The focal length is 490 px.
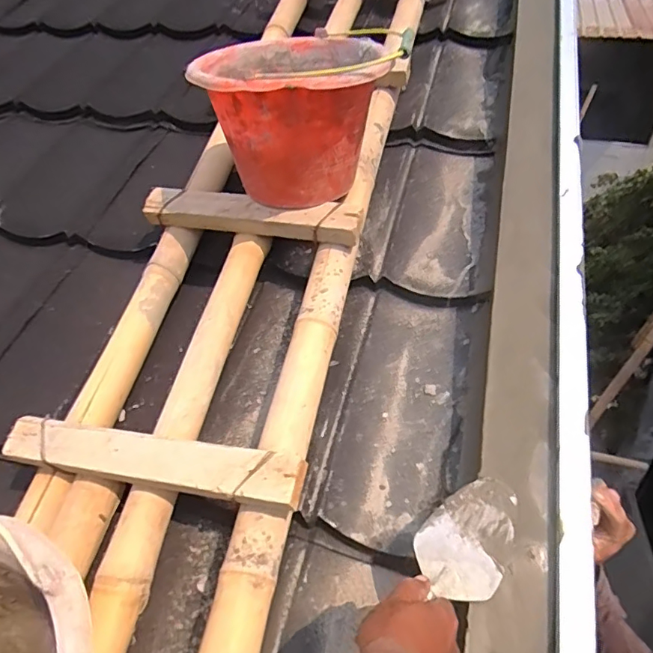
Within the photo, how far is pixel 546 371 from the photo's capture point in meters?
0.618

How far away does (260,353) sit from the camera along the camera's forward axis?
0.764 metres

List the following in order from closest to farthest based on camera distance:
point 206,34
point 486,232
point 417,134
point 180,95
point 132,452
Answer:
1. point 132,452
2. point 486,232
3. point 417,134
4. point 180,95
5. point 206,34

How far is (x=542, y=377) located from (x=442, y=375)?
5.56 inches

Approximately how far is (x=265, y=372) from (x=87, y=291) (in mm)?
378

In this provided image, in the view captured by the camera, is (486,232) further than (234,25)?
No

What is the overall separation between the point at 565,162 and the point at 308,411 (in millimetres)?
566

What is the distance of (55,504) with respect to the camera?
1.976 ft

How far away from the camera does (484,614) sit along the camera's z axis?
49.2 centimetres

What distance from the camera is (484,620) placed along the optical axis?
1.602 ft

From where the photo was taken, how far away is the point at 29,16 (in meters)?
1.449

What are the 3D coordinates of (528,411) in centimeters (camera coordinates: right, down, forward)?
(24.6, 10.4, 59.5)

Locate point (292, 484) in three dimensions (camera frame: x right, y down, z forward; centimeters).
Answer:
(-3.8, 17.4, 54.0)

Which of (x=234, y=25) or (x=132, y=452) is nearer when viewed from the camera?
(x=132, y=452)

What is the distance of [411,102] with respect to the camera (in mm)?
1003

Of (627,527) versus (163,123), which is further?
(163,123)

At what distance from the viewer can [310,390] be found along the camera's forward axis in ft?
2.084

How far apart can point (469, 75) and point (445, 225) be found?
439 millimetres

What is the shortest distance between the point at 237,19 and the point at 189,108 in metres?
0.367

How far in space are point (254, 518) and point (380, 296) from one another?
0.393 meters

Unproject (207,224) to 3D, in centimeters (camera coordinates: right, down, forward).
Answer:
(-19.2, -16.5, 78.8)

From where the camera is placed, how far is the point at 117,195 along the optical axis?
0.971 meters

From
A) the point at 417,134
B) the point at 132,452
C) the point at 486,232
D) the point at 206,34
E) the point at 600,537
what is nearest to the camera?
the point at 132,452
